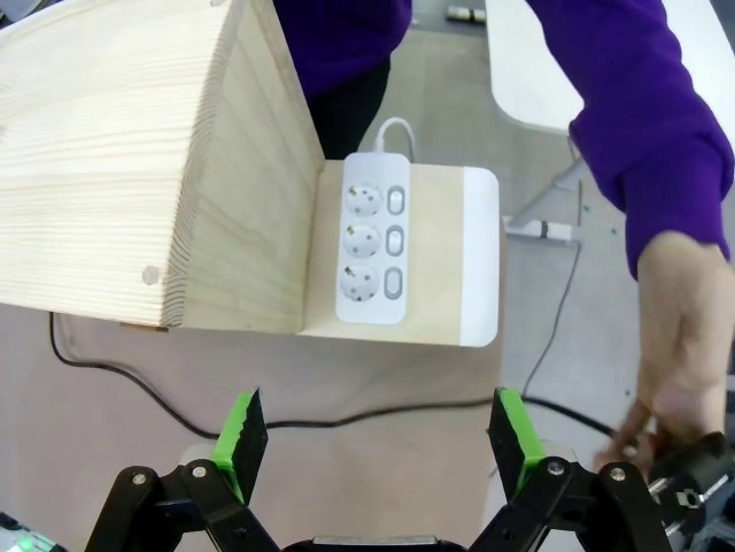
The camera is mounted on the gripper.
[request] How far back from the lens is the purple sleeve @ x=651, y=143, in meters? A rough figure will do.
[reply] ~0.20m
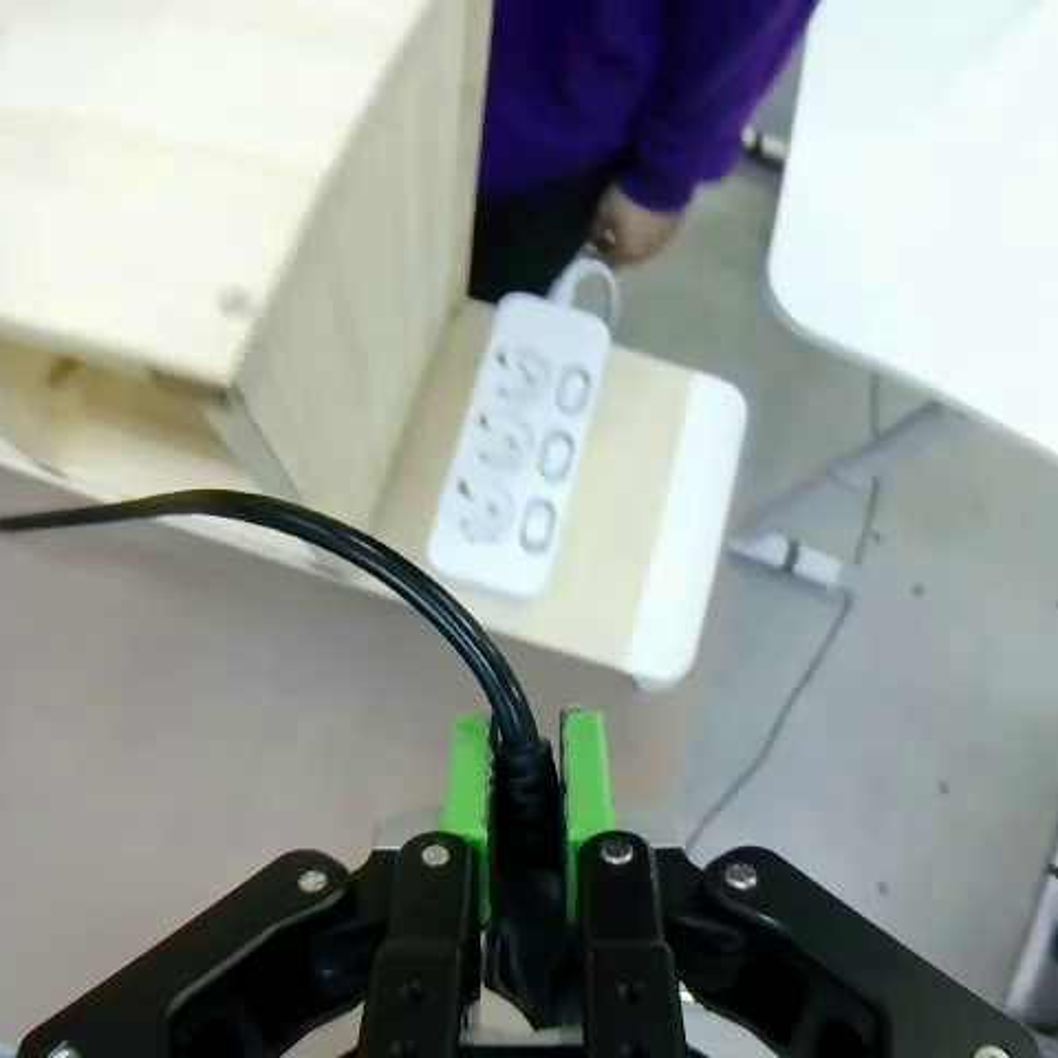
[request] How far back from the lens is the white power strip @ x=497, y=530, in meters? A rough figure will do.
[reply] ~0.43m
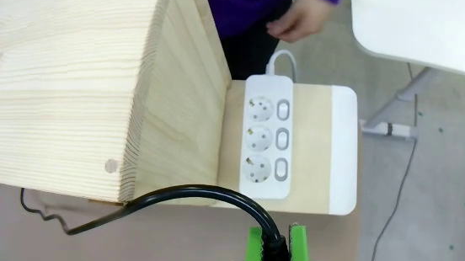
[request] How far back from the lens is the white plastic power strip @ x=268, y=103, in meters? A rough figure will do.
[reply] ~0.42m
